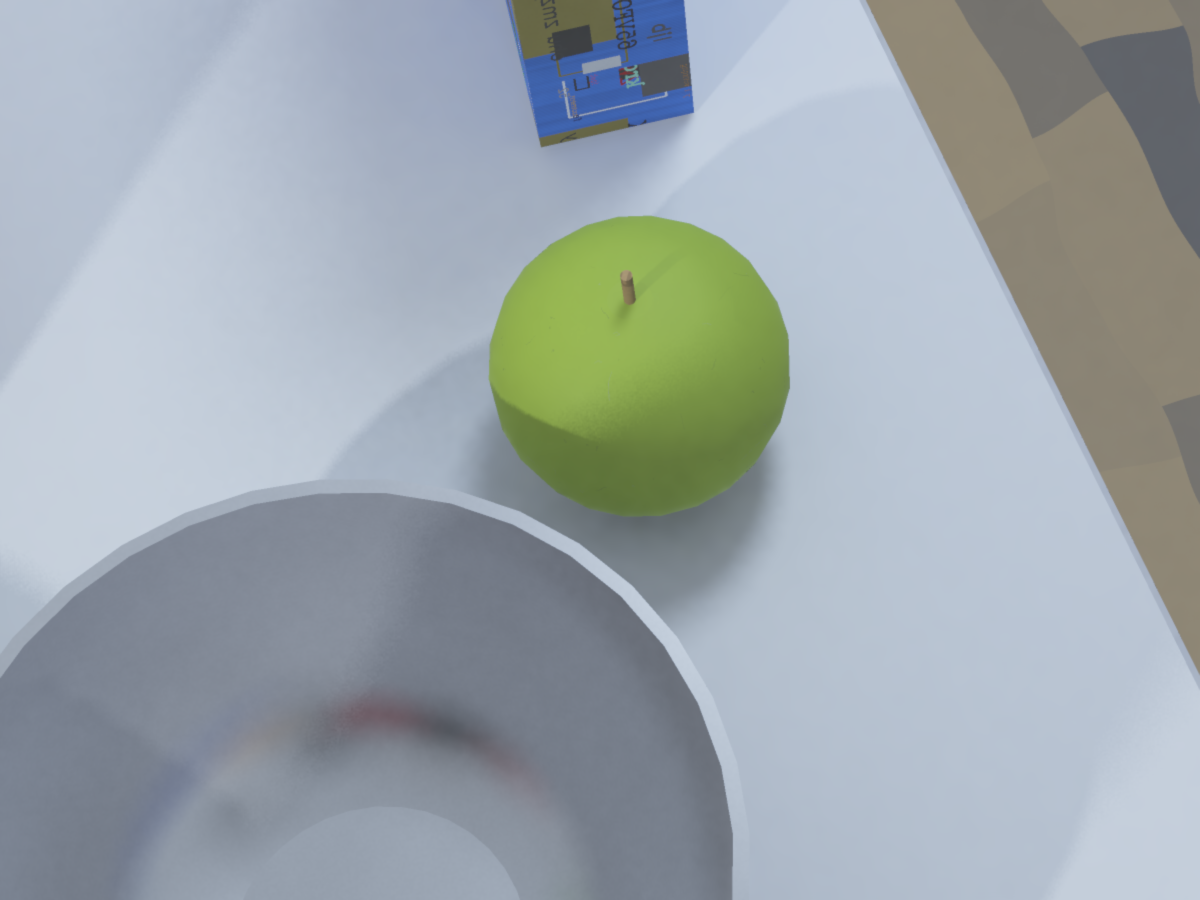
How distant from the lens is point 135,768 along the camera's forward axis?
1.756ft

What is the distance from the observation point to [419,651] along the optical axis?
54.2 cm

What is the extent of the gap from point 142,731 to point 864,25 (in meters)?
0.244

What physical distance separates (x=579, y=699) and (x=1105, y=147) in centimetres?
95.8

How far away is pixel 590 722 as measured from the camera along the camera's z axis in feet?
1.735

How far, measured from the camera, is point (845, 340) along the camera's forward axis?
1.938 ft

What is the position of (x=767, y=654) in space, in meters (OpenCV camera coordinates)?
(0.036, 0.044, 0.560)

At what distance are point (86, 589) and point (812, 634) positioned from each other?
157mm

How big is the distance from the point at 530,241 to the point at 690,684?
15.7 centimetres

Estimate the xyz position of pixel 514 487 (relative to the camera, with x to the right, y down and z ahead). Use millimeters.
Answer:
(-19, 8, 582)

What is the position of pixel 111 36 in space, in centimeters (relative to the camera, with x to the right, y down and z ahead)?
(-12.2, -10.3, 64.4)

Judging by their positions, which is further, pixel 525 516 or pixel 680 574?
pixel 680 574

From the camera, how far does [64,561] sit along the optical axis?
58.3 cm

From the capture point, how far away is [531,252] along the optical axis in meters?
0.607

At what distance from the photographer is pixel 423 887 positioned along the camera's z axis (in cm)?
54.0

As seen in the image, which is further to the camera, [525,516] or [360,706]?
[360,706]

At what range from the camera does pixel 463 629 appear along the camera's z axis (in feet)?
1.759

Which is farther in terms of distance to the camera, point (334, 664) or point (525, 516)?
point (334, 664)

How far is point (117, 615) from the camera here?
1.700ft

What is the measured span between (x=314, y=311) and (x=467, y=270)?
3.7 centimetres

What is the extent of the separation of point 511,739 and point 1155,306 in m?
0.901
